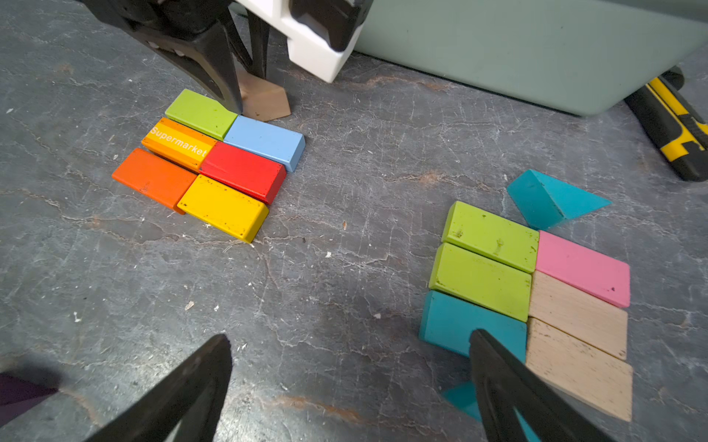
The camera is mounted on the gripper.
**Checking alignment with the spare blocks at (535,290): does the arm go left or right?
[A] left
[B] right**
[B] right

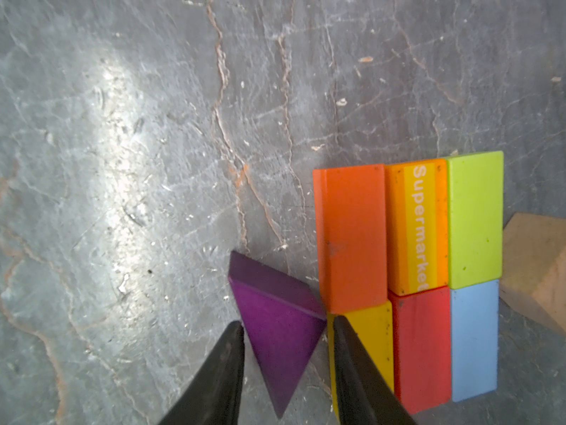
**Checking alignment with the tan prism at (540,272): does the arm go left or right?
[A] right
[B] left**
[A] right

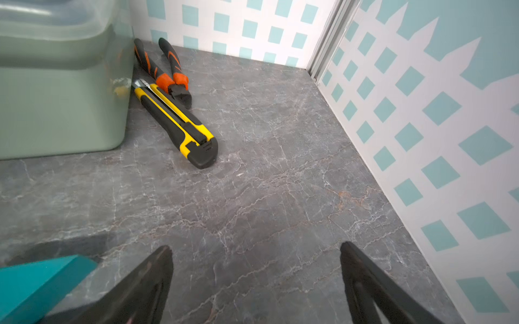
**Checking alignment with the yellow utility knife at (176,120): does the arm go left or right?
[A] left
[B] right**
[A] left

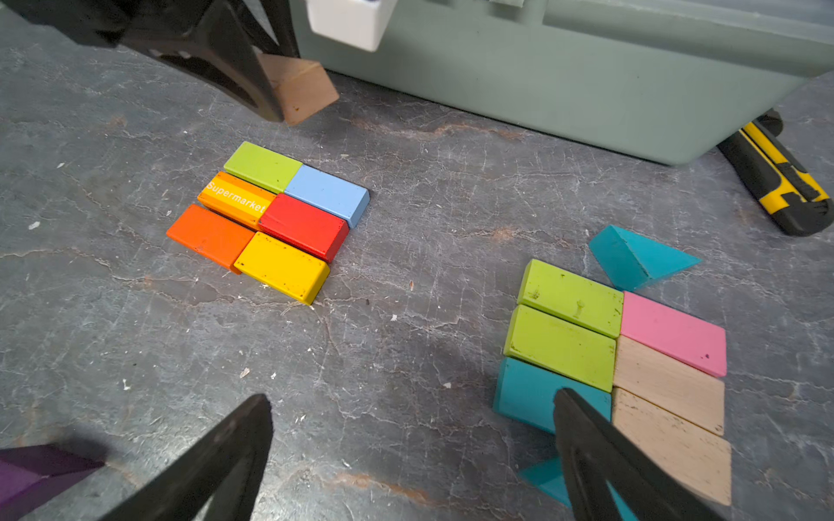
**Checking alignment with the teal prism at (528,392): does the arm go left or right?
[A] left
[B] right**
[B] right

